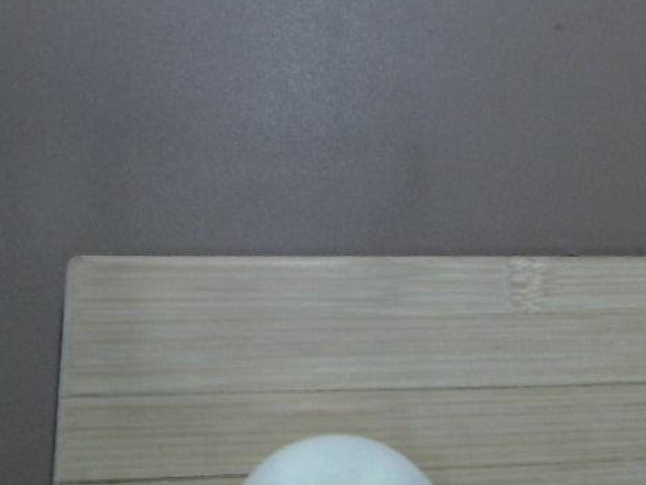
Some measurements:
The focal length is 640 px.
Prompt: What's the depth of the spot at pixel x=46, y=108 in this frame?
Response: 215 mm

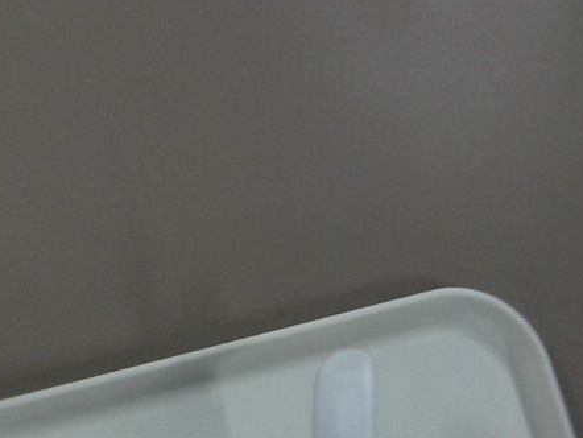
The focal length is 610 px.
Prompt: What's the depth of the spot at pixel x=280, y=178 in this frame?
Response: 238 mm

